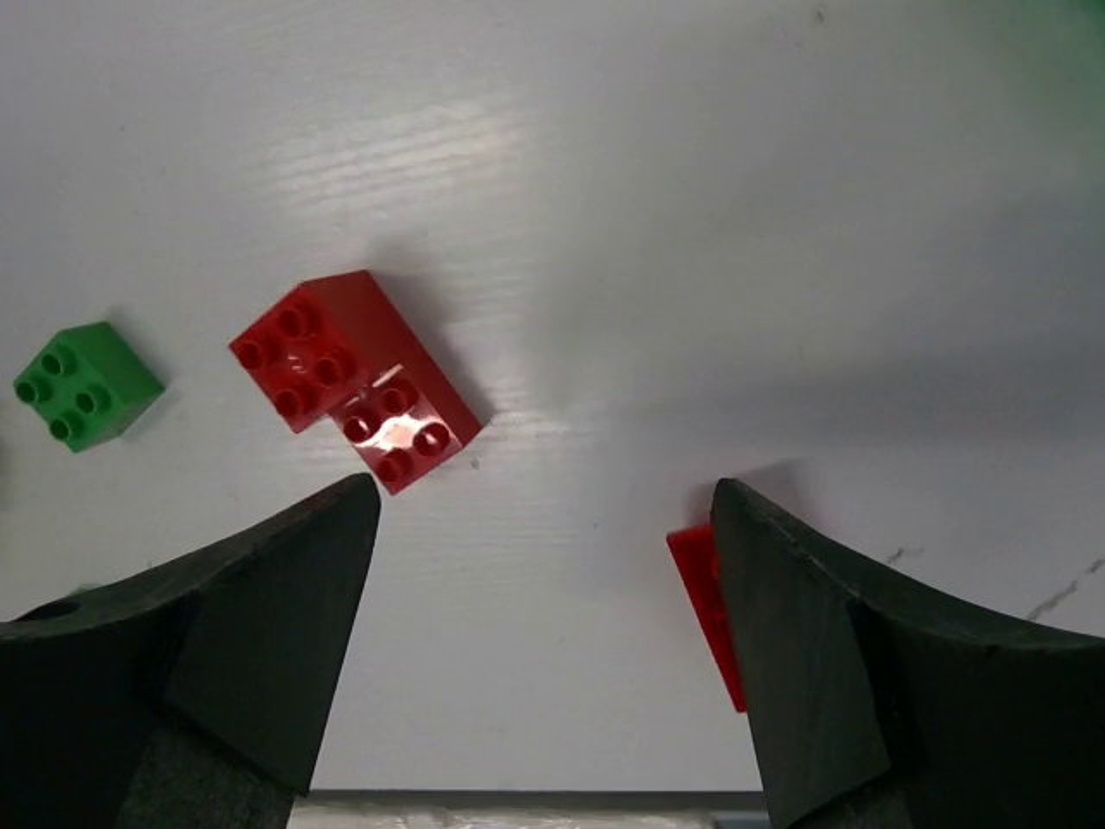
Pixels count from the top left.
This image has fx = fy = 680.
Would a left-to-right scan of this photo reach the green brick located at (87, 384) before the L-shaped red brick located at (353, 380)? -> Yes
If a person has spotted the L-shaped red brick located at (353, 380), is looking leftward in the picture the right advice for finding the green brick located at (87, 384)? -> Yes
